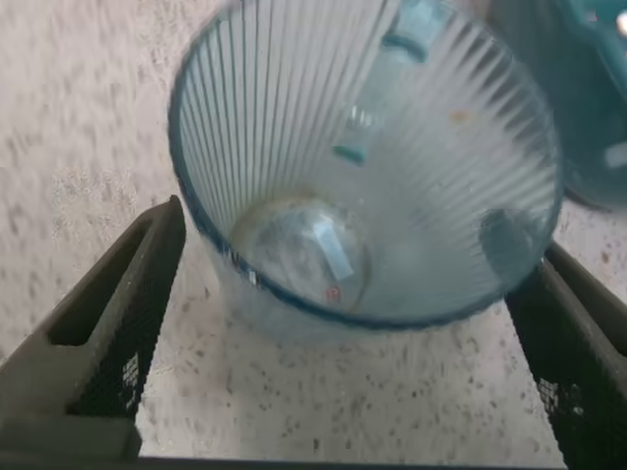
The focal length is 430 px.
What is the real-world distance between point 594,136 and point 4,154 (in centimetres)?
25.1

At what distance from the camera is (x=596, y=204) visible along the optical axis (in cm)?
21.8

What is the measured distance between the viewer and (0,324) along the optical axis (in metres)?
0.158

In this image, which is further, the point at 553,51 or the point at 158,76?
the point at 158,76

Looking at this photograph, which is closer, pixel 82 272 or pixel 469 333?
pixel 82 272

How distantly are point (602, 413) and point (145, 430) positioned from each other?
14.4 cm

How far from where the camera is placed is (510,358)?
0.628 ft

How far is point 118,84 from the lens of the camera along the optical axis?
0.201 metres

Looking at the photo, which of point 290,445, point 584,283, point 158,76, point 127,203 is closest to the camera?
point 584,283

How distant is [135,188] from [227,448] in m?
0.115

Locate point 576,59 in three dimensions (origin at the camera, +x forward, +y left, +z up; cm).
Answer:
(16.9, -10.3, 6.9)

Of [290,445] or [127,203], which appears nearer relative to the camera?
[290,445]

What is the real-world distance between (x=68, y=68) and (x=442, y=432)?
23.6 cm

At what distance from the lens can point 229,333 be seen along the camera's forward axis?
0.565 feet

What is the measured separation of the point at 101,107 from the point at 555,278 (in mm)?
196

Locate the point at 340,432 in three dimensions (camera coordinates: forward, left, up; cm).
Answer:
(16.8, -1.1, -7.9)

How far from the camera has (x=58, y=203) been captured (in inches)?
6.97

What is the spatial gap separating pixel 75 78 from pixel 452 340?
0.699 ft

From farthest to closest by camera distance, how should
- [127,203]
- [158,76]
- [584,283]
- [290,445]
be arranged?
[158,76], [127,203], [290,445], [584,283]

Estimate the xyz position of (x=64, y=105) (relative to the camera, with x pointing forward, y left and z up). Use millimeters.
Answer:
(193, 116, 60)

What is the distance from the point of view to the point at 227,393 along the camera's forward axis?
0.164 m

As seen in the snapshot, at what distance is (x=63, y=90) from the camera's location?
0.195m

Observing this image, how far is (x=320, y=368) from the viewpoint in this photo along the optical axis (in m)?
0.174
